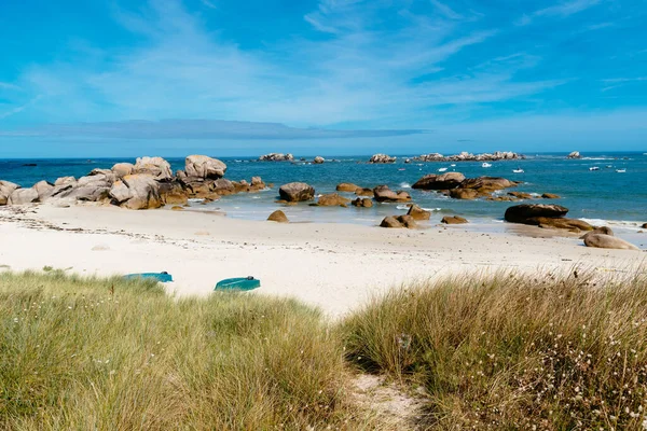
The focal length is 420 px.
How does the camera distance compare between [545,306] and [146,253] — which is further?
[146,253]

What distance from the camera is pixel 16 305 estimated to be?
16.5 ft

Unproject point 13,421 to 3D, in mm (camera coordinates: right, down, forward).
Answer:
(-2041, 1359, 2756)

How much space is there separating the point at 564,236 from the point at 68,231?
75.1 ft

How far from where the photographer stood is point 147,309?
546 cm

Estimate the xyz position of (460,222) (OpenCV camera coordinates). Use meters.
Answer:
(7.92, 0.40, 24.12)

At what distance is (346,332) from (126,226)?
20259 mm

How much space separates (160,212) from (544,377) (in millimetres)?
28115

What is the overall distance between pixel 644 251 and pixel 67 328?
18488mm

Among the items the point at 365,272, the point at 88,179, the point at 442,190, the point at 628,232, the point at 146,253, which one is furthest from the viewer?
the point at 442,190

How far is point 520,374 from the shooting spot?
3463 mm

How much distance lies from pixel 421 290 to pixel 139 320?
3410 mm

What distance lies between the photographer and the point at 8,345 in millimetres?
3445

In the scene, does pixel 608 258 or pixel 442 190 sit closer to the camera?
pixel 608 258

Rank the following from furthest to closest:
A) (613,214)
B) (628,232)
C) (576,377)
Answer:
(613,214), (628,232), (576,377)

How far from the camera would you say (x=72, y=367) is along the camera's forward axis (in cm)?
339

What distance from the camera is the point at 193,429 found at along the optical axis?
2838mm

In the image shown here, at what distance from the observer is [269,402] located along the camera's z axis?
310cm

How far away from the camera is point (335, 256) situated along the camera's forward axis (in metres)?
13.8

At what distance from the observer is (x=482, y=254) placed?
14820mm

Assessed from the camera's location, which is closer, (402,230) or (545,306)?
(545,306)

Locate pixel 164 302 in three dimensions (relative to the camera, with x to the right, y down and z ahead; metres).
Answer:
(-2.39, 1.31, 6.30)

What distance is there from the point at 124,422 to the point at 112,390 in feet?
0.94
